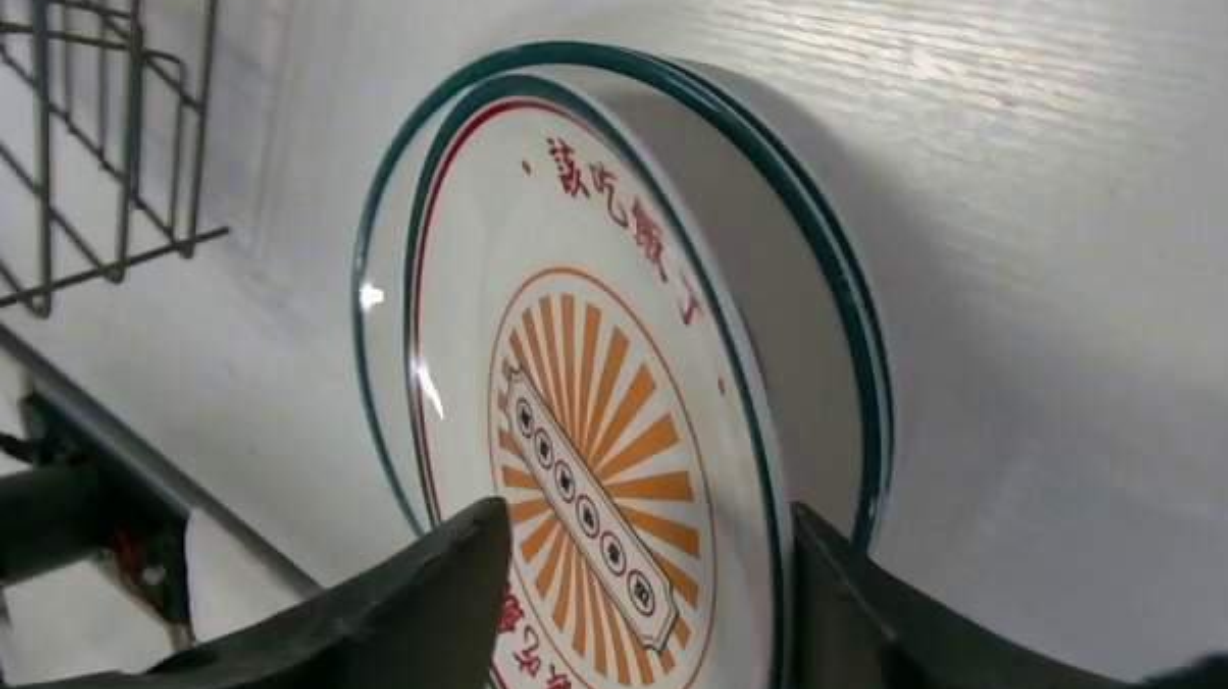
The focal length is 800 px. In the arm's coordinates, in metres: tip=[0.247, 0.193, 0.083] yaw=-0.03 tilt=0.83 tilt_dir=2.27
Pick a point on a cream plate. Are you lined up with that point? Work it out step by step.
Cream plate: at (586, 382)
Where the gripper would land if lowered straight down: (684, 495)
Gap right in the image ≈ -0.032 m
Gap up in the image ≈ 0.016 m
Image right, in the arm's axes = (cos(yaw), sin(yaw)) = (cos(-0.03), sin(-0.03)) = (1.000, -0.030)
Image up, in the arm's axes = (-sin(yaw), cos(yaw)) = (0.030, 1.000)
Move = gap right × image right + gap up × image up = -0.032 × (1.000, -0.030) + 0.016 × (0.030, 1.000) = (-0.032, 0.017) m
New position = tip + move = (0.247, 0.193) + (-0.032, 0.017) = (0.215, 0.210) m
Length of the move = √((-0.032)² + 0.017²) = 0.036 m
Lined up (within 0.02 m)? 0.036 ≥ 0.02, so no
